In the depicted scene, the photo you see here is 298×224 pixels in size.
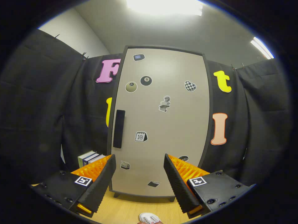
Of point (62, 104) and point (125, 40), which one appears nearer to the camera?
point (62, 104)

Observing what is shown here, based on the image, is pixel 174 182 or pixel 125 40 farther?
pixel 125 40

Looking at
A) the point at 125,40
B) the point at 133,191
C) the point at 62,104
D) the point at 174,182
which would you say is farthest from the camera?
the point at 125,40

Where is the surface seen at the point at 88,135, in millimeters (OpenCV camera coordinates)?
(-591, 252, 845)

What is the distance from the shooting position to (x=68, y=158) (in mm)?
736

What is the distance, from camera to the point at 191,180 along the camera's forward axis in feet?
0.22

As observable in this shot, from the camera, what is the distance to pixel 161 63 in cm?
37.0

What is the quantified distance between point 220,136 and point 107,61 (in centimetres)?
147.7

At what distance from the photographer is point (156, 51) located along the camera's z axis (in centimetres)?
37.5

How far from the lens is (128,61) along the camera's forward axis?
0.37 m

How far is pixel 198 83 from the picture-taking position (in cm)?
36.0

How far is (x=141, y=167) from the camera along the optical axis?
34.2 cm

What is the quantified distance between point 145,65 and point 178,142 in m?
0.36

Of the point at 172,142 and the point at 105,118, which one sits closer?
the point at 172,142

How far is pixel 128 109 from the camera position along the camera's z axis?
0.36 meters

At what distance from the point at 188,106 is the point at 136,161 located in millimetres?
310

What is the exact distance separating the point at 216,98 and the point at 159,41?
181.6 centimetres

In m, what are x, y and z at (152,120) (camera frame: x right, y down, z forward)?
(0.014, 0.031, 0.353)

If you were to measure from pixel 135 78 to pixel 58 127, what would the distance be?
3.257 feet

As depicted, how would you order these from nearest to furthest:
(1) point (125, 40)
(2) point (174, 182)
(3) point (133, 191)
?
(2) point (174, 182) → (3) point (133, 191) → (1) point (125, 40)

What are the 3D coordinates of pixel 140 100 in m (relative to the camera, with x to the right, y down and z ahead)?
(-0.031, -0.048, 0.359)

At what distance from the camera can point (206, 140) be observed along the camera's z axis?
0.34m

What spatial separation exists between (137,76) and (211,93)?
308 millimetres
